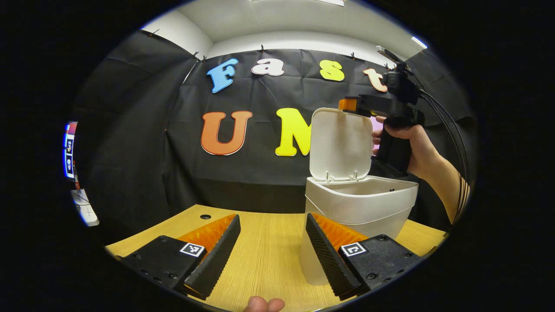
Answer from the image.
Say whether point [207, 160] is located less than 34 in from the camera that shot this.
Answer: yes
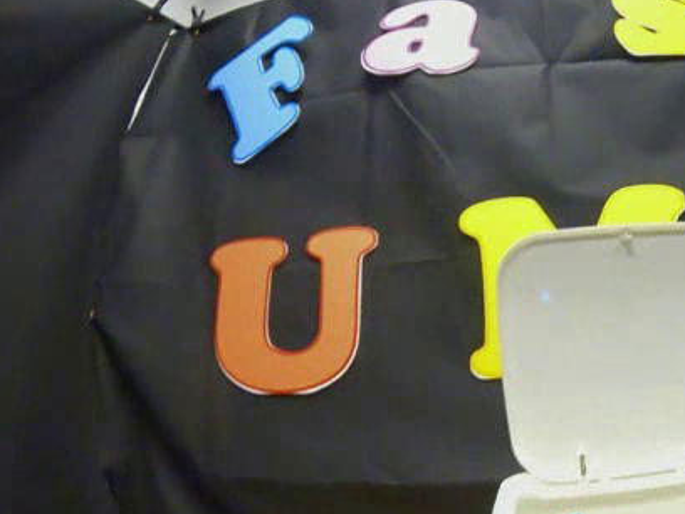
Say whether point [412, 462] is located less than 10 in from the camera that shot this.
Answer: no
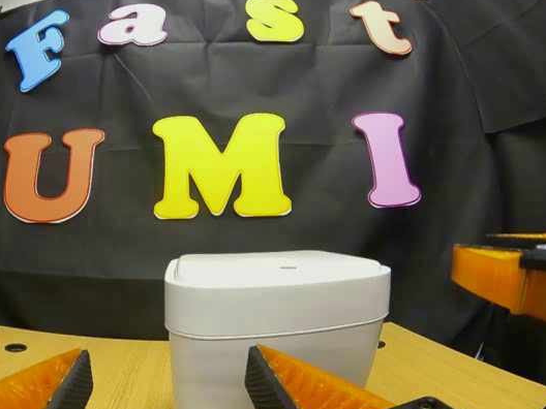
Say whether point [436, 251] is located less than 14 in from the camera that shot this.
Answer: no
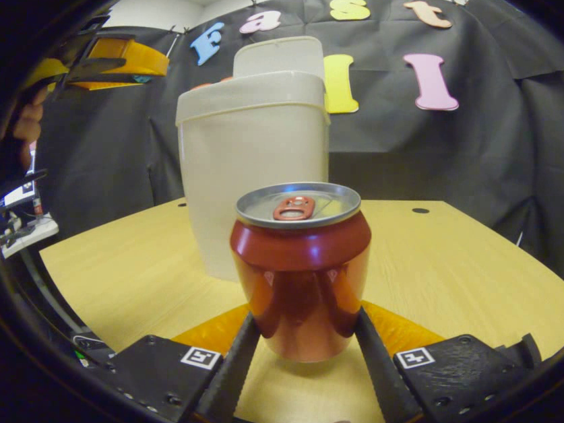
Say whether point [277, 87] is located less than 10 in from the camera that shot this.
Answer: yes
